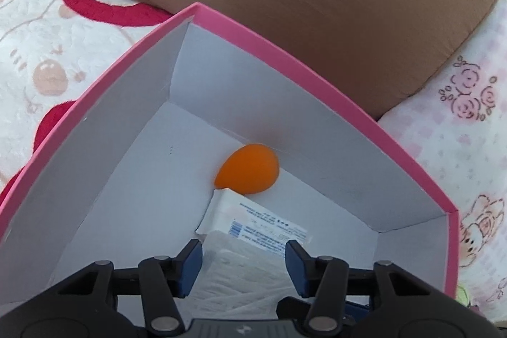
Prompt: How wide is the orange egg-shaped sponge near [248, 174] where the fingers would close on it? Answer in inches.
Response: Approximately 1.8 inches

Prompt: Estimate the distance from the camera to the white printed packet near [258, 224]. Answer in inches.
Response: Approximately 7.9 inches

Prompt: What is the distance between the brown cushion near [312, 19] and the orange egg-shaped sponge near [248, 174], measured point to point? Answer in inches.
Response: Approximately 6.7 inches

